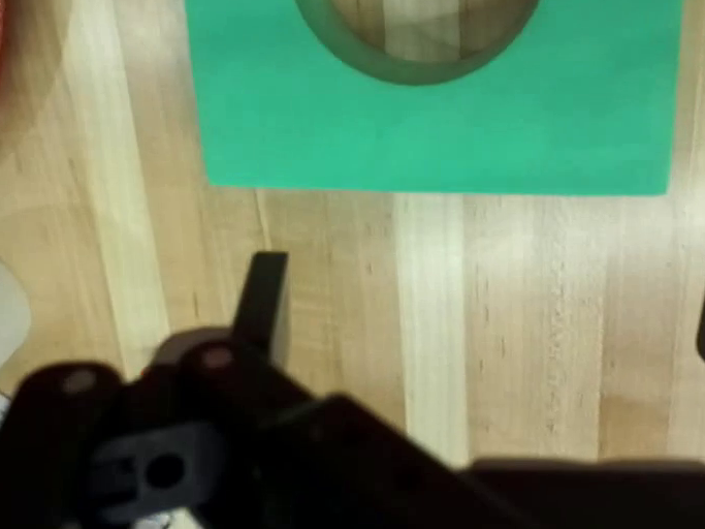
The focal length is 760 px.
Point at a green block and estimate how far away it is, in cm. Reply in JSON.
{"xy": [539, 117], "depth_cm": 23.2}
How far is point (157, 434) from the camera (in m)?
0.108
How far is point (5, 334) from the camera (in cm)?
33.6
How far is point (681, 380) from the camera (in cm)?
29.1
